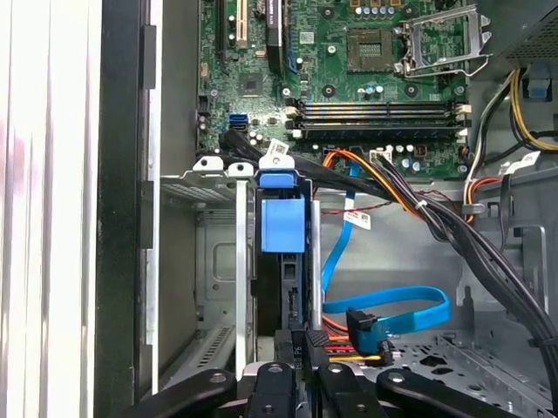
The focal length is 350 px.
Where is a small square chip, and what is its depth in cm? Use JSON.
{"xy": [369, 45], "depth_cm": 31.7}
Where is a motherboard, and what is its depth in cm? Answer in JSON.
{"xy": [307, 74], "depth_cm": 31.6}
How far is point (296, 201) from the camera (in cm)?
17.2
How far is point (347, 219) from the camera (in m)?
0.261
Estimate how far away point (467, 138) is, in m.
0.310
